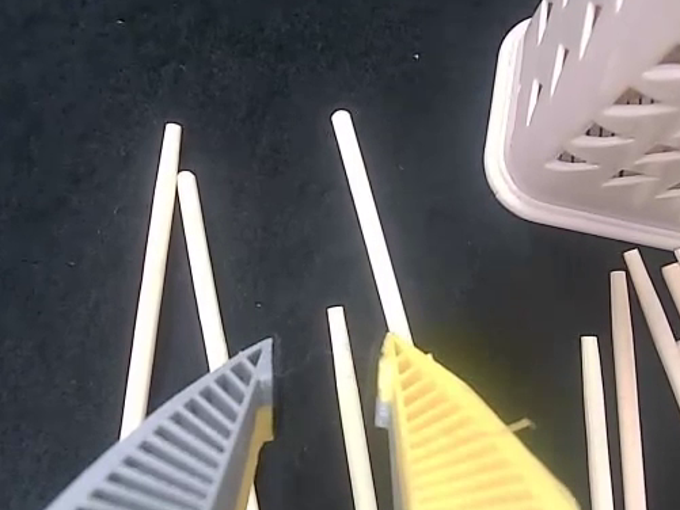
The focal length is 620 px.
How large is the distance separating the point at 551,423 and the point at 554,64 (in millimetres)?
97

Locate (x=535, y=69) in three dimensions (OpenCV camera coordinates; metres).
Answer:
(0.054, -0.051, 0.171)

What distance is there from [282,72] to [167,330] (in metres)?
0.09

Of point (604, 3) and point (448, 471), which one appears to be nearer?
point (448, 471)

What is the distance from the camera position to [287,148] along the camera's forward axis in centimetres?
18.8

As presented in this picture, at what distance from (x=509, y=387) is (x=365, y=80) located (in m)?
0.10

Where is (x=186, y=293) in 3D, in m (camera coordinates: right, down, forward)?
(-0.043, 0.011, 0.174)

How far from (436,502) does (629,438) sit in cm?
10.8

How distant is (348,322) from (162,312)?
52mm

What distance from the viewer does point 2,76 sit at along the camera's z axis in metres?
0.19

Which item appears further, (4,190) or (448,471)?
(4,190)

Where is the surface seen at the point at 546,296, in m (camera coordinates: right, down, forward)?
(0.061, 0.012, 0.182)

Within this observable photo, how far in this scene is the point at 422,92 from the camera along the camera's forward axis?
19.6cm

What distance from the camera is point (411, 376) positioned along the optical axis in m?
0.12

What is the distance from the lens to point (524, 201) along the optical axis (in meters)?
0.18

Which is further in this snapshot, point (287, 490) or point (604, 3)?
point (287, 490)

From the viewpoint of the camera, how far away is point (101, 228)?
17.7cm

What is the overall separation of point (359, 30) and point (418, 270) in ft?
0.27

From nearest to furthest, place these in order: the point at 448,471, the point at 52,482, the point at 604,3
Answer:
the point at 448,471
the point at 604,3
the point at 52,482

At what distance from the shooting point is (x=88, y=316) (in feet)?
0.56

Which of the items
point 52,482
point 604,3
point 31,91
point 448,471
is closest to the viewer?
point 448,471

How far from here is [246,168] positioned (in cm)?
18.5

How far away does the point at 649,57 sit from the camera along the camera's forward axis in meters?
0.12
